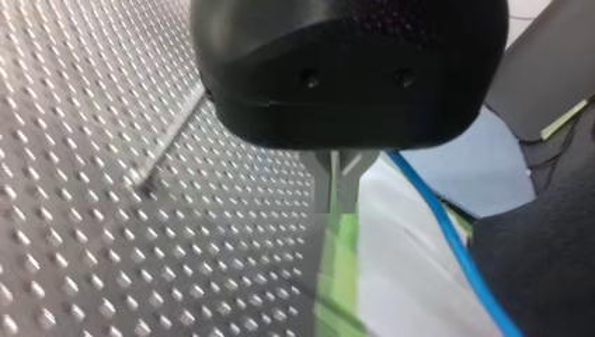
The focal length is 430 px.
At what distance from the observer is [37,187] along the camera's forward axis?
234 millimetres

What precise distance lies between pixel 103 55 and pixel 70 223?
0.640 ft

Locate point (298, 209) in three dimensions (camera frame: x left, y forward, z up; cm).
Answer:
(0.4, 40.6, -2.7)

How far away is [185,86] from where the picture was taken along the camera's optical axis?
43.0 centimetres

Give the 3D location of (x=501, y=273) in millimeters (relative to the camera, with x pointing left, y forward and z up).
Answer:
(-313, 672, -143)

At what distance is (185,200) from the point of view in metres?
0.313

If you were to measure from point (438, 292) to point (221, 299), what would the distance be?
1.099ft

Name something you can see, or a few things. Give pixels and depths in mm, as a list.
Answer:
- green tape [337, 280]: 367 mm

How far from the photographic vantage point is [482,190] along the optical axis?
0.884m

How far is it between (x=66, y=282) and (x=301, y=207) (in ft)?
0.772

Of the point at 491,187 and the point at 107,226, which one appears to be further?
the point at 491,187

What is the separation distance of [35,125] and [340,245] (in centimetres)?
26.8

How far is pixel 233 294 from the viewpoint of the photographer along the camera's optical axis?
0.276 metres

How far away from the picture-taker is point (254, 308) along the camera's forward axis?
27.9 centimetres

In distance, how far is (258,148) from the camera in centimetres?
44.0

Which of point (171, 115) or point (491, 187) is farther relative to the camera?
point (491, 187)

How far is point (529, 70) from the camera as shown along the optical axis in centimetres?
115.9
